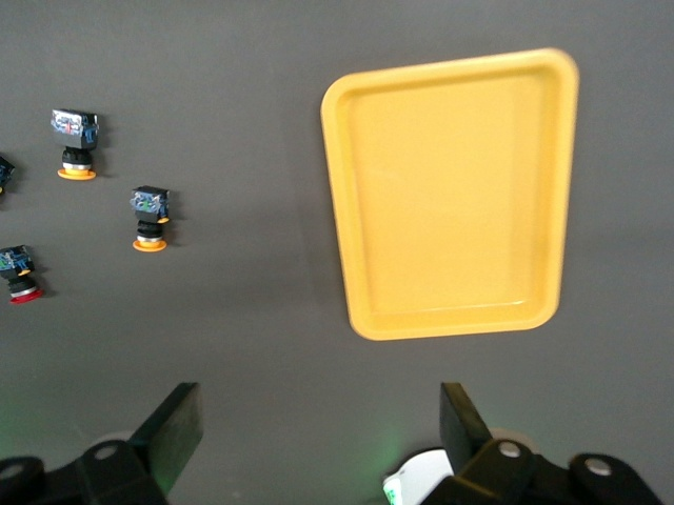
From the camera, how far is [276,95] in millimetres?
461

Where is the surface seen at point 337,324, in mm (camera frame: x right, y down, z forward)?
(-3, 100, 579)

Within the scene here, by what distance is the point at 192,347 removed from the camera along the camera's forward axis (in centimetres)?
61.2

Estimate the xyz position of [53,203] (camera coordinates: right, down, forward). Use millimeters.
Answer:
(-380, -67, 535)

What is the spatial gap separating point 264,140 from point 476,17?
26.3 centimetres

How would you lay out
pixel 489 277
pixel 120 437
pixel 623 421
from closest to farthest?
1. pixel 489 277
2. pixel 623 421
3. pixel 120 437

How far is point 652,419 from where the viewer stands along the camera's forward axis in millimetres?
610

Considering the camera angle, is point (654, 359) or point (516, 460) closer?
point (516, 460)

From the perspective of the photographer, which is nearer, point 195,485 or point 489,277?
point 489,277

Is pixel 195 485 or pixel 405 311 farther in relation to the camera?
pixel 195 485

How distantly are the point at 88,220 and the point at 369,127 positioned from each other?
39.0 cm

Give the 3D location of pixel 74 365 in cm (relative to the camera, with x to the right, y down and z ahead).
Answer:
(-42.2, 17.7, 64.1)

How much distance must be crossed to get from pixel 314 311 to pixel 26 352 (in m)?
0.469

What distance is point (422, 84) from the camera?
0.438m

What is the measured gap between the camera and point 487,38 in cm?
42.4

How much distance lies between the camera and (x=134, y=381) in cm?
64.6

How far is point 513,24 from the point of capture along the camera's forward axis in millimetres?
418

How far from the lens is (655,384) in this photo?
0.584m

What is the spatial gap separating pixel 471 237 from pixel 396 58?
23.0cm

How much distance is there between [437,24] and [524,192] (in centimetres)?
21.4

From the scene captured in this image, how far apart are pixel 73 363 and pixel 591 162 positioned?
78.6 cm

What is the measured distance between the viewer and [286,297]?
0.567 m

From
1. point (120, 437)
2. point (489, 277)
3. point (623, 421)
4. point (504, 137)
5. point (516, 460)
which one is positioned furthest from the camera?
point (120, 437)
